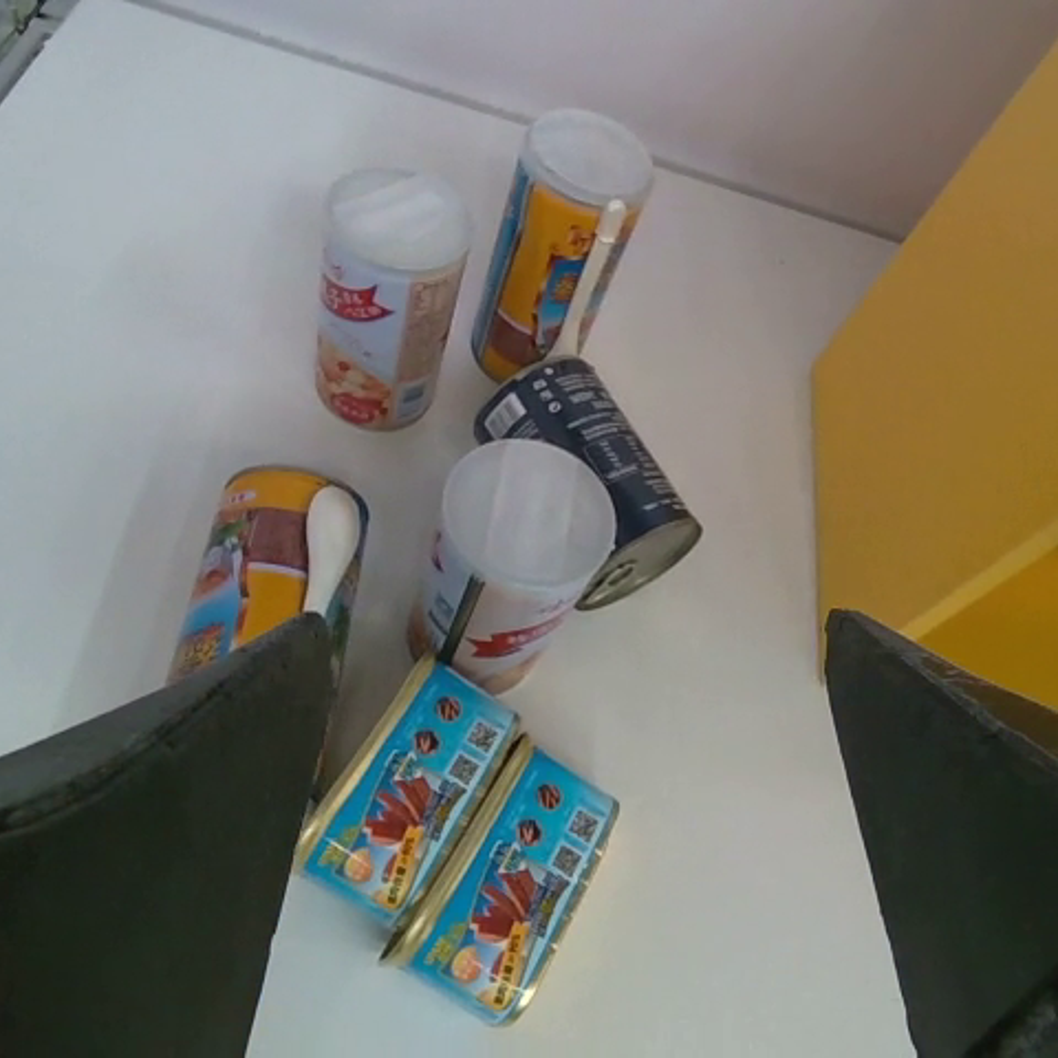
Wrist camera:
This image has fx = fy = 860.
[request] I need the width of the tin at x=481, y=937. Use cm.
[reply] ~5.0cm.
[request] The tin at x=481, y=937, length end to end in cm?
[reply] ~9.0cm.
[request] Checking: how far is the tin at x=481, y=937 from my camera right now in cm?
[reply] ~30.6cm.
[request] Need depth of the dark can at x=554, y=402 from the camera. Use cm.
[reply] ~41.7cm.
